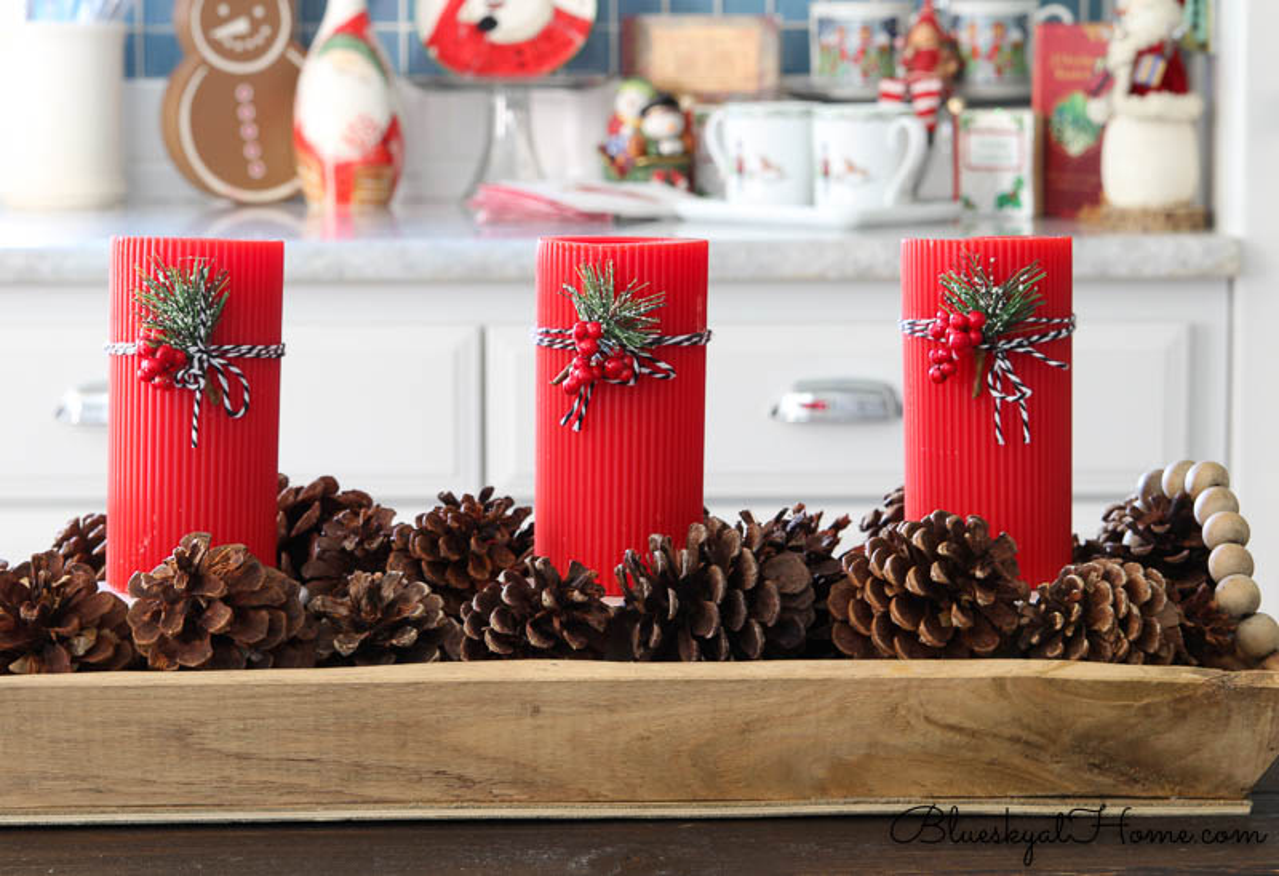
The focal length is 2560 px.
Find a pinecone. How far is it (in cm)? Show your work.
Location: (710, 598)
Edges: (625, 603), (811, 593)
Span in pixels = √((811 - 625)² + (603 - 593)²) = 186 px
True span ≈ 7.7 cm
Depth = focal length × true span / span in pixels = 2560 × 7.7 / 186 = 106.0 cm
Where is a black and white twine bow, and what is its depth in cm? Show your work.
Location: (1004, 362)
Edges: (902, 333), (1068, 366)
Span in pixels = √((1068 - 902)² + (366 - 333)²) = 169 px
True span ≈ 7.3 cm
Depth = focal length × true span / span in pixels = 2560 × 7.3 / 169 = 110.6 cm
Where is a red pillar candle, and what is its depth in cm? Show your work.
Location: (622, 421)
Edges: (606, 587), (638, 238)
Span in pixels = √((638 - 606)² + (587 - 238)²) = 350 px
True span ≈ 15.2 cm
Depth = focal length × true span / span in pixels = 2560 × 15.2 / 350 = 111.2 cm
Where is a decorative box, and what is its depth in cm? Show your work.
Location: (1068, 114)
Edges: (1067, 24), (1070, 218)
Span in pixels = √((1070 - 1067)² + (218 - 24)²) = 194 px
True span ≈ 17.5 cm
Depth = focal length × true span / span in pixels = 2560 × 17.5 / 194 = 230.9 cm
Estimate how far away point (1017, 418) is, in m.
1.107
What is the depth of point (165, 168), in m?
2.631
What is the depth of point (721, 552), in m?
1.067
